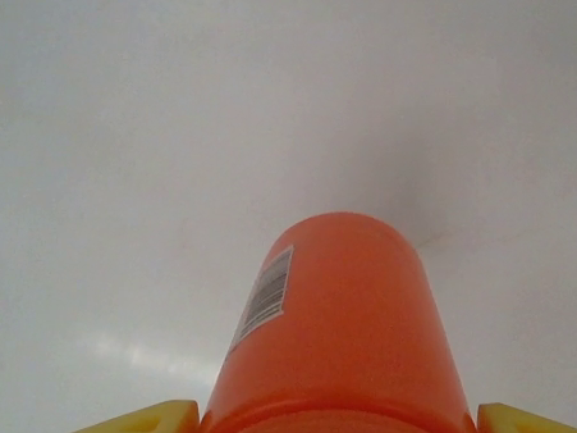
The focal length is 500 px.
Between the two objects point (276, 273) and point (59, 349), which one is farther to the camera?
point (59, 349)

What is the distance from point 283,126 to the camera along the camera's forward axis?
21.3 centimetres

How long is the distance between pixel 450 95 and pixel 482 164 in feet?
0.100

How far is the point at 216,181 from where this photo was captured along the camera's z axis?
0.221 meters

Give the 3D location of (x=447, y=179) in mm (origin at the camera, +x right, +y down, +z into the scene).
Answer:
(65, -15, 202)

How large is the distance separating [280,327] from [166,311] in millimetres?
150

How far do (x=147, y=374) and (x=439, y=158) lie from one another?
164mm

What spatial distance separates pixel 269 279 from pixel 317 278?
0.054ft

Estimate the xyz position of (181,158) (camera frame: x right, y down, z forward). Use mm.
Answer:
(-46, -25, 223)

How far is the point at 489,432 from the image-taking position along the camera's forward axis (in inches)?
3.09

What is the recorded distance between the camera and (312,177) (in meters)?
0.213

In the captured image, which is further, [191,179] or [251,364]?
[191,179]

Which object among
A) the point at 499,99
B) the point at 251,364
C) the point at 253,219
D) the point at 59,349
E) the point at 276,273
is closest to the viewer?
the point at 251,364

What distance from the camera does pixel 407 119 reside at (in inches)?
7.99

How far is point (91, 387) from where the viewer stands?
243 mm

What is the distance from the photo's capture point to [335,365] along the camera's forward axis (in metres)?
0.078

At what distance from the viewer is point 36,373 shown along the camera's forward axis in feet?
0.814
